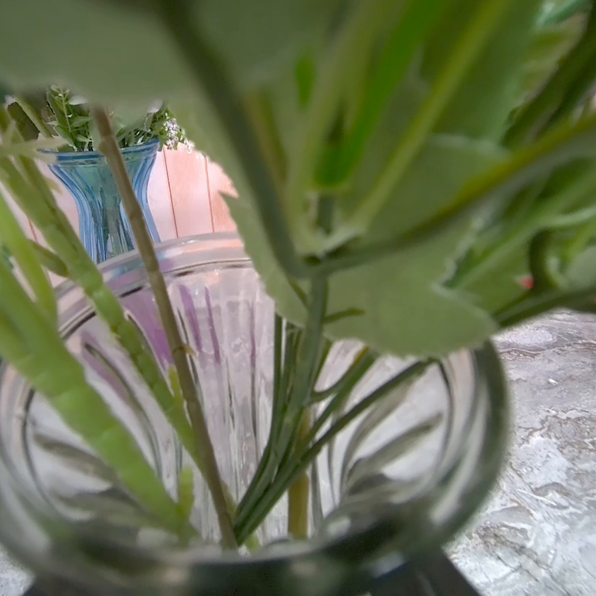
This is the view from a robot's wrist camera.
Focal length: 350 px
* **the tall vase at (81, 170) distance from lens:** 27.6 cm
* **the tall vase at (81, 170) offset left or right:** 12.9 cm to the left
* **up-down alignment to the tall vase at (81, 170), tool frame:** 3.9 cm up
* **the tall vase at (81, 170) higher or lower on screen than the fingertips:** higher
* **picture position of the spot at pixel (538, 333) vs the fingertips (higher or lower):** higher
